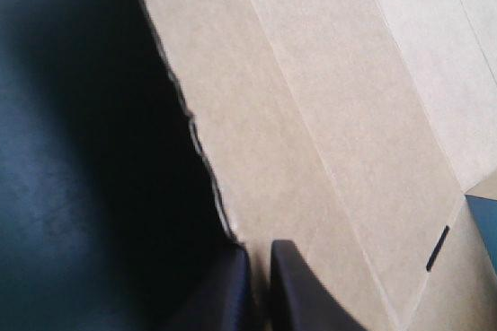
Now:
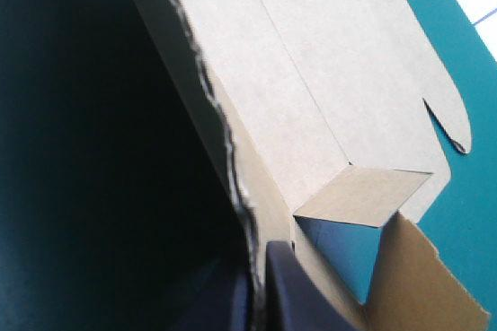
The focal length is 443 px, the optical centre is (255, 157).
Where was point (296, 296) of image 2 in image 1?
on the gripper
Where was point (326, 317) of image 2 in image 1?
on the gripper
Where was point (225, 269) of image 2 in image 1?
on the gripper
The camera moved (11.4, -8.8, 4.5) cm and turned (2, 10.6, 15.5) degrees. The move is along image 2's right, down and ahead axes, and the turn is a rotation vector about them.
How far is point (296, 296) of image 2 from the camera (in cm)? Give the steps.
Same point in image 1: it moves with the camera, so can't triangulate
Depth: about 8.7 cm
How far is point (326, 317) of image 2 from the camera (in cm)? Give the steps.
Same point in image 1: it moves with the camera, so can't triangulate
Depth: about 8.0 cm
